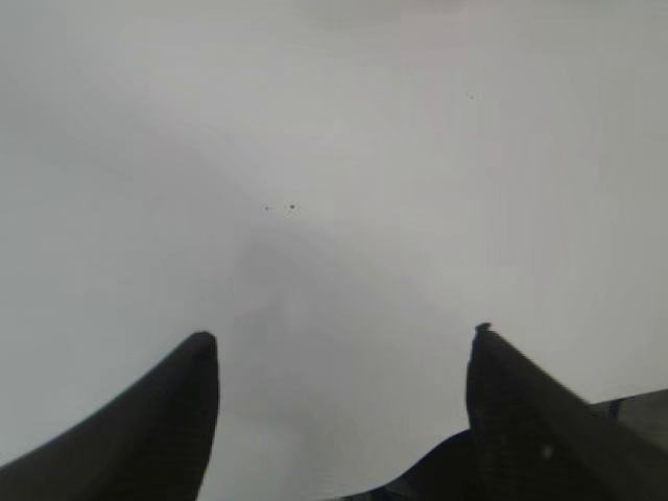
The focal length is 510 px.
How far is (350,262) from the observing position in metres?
0.250

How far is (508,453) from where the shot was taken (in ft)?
0.318

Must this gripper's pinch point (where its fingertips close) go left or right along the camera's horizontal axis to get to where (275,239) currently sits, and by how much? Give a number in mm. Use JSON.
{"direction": "left", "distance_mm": 30}

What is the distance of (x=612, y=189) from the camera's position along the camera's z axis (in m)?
0.270

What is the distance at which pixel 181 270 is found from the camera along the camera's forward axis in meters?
0.235

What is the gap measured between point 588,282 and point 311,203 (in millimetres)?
157

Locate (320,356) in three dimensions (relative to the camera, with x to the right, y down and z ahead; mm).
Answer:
(-6, 61, 256)

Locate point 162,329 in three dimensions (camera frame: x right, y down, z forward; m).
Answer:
(-0.079, 0.044, 0.239)

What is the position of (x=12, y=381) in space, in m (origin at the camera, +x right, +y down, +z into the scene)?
(-0.143, 0.066, 0.230)

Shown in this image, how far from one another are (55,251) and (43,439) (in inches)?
3.55

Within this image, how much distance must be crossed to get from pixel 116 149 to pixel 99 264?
0.167 feet

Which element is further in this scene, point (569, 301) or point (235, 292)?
point (569, 301)

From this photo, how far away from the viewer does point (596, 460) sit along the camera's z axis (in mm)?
70

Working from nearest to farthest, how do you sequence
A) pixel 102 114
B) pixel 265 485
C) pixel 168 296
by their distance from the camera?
pixel 102 114 < pixel 168 296 < pixel 265 485

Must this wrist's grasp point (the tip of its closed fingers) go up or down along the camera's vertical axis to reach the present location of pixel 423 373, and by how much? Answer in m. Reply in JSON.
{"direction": "down", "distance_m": 0.041}

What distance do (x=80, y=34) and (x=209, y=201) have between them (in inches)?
3.28

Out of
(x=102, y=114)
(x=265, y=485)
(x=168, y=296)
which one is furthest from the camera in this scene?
(x=265, y=485)

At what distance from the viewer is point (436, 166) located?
24.9cm

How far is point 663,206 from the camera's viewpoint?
27.8 cm

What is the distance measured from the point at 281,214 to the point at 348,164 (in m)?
0.039

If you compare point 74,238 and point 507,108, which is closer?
point 74,238

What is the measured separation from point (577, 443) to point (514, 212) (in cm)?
19.9

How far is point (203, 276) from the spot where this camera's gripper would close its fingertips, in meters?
0.133

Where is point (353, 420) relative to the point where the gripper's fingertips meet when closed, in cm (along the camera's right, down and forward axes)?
(0.8, 6.5, 14.6)

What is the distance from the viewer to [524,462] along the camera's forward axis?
0.295 feet

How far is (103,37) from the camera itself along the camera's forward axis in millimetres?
211

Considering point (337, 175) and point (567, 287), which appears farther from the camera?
point (567, 287)
